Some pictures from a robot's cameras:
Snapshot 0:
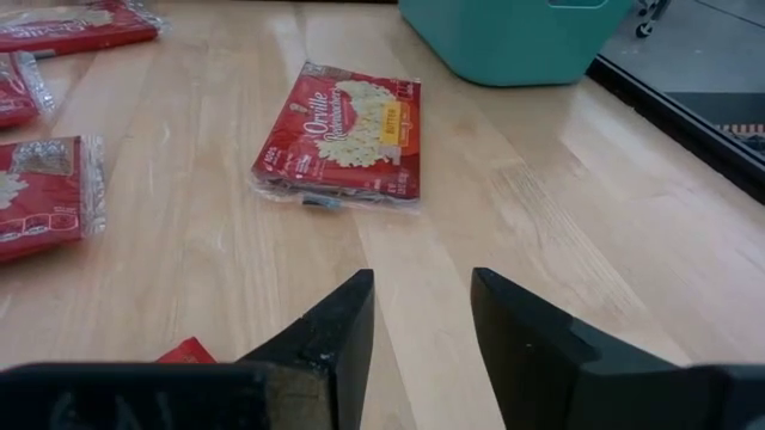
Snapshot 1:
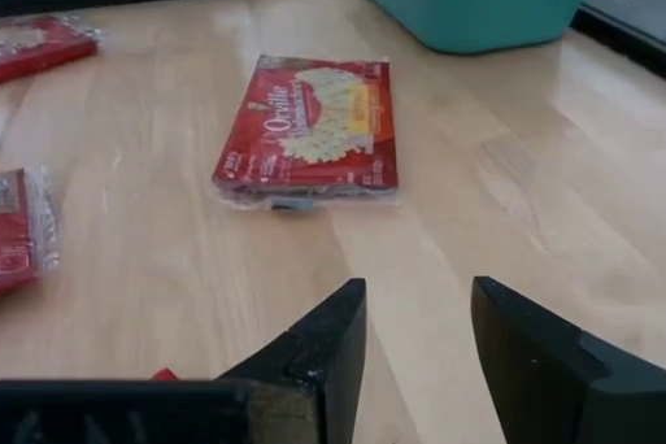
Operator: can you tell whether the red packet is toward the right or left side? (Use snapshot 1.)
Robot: left
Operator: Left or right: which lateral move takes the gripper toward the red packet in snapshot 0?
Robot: left
